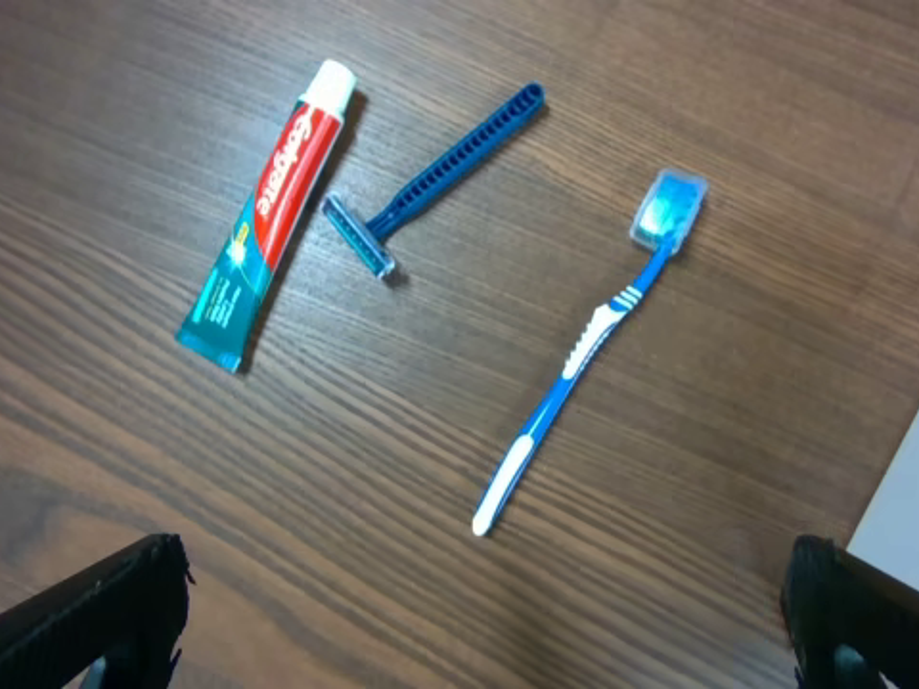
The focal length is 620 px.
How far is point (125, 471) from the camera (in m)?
0.284
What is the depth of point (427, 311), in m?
0.287
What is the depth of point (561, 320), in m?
0.286
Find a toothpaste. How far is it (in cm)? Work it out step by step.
Pixel: (213, 332)
Edge pixels: (205, 356), (348, 70)
Apparent size = √((348 - 205)² + (356 - 70)²) = 320 px
Physical size ≈ 14.4 cm
Distance = focal length × physical size / apparent size = 620 × 14.4 / 320 = 27.9 cm
